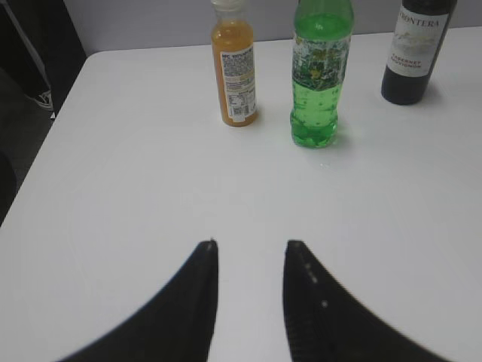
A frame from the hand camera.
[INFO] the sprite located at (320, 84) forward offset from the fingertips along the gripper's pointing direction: 30.0 cm
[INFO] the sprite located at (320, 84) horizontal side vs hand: right
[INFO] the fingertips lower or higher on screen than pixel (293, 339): higher
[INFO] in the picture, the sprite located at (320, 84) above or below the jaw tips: above
